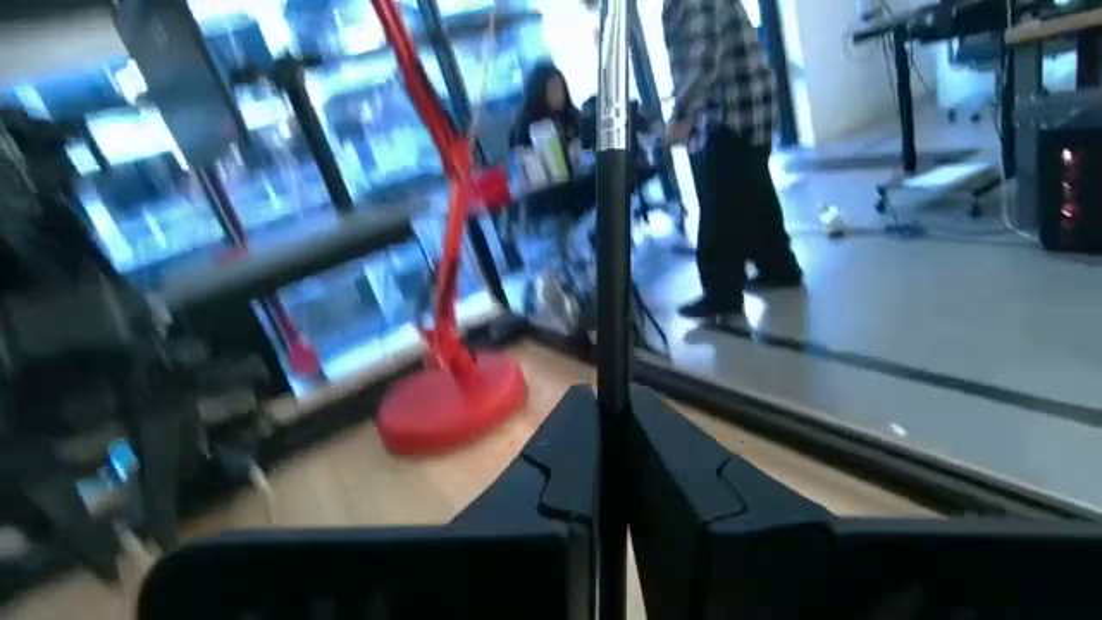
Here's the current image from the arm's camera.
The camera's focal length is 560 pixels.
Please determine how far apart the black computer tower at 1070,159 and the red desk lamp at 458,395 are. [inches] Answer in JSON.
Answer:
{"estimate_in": 107.4}
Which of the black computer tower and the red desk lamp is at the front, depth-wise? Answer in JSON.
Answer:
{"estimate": "red desk lamp"}
